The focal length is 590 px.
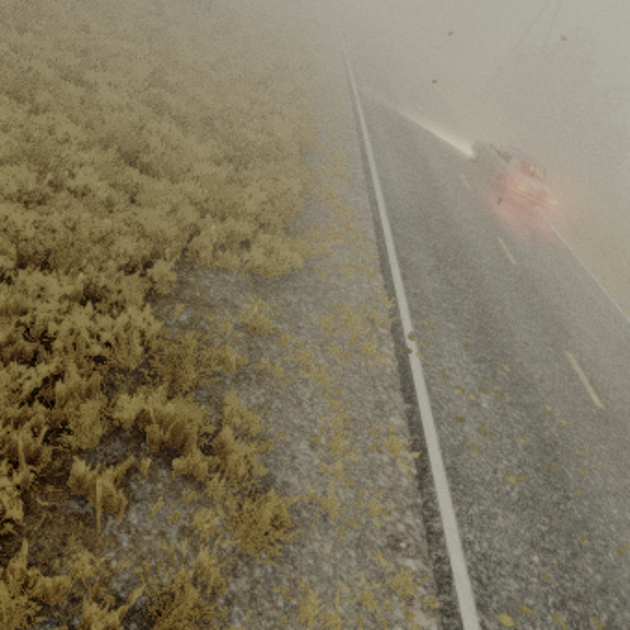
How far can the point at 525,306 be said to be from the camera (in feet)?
42.0

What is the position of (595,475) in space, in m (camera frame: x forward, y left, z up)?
(8.85, -3.86, -2.13)

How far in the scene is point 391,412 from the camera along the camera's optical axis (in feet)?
26.7

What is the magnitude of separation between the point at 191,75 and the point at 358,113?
26.0 ft

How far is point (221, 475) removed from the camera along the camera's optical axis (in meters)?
6.06

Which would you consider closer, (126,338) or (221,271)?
(126,338)

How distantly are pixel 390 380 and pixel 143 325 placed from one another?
3767 mm

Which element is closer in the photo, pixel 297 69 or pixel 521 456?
pixel 521 456

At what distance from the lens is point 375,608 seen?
225 inches

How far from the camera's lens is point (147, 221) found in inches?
326

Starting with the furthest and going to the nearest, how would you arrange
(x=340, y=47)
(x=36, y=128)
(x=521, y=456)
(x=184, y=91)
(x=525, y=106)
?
1. (x=525, y=106)
2. (x=340, y=47)
3. (x=184, y=91)
4. (x=36, y=128)
5. (x=521, y=456)

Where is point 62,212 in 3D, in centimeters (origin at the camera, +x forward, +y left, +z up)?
(783, 346, 142)

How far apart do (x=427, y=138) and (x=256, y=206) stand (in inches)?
569

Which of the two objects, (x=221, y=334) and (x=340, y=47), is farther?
(x=340, y=47)

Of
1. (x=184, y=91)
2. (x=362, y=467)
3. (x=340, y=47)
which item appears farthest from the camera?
(x=340, y=47)

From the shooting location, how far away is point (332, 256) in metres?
11.0

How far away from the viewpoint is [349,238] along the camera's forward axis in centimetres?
1206

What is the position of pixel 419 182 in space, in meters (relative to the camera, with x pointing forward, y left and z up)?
(16.98, -3.02, 3.91)

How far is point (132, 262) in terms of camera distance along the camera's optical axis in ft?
26.3

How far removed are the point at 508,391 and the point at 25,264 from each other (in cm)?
721

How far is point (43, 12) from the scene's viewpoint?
13.7m

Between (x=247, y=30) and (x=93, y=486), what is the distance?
74.2 ft

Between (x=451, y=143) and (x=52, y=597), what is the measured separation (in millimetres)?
22662
